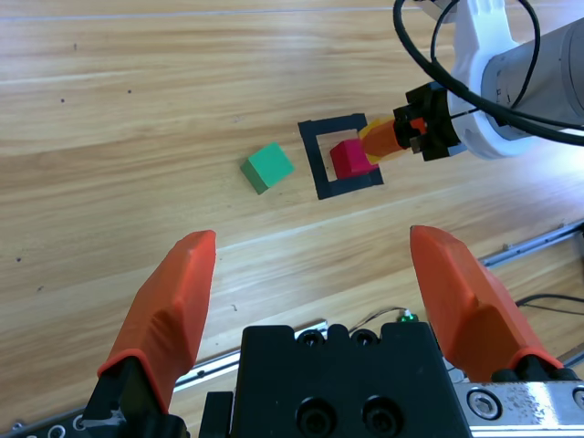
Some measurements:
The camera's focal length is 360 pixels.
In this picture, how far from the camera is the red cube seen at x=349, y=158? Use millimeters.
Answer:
432 mm.
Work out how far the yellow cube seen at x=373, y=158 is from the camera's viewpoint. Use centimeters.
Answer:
39.7 cm.
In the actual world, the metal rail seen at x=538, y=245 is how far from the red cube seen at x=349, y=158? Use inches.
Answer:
14.7 in.
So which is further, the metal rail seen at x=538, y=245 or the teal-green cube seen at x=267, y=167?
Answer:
The metal rail.
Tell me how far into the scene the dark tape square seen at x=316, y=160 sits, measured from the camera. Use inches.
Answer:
18.2 in.
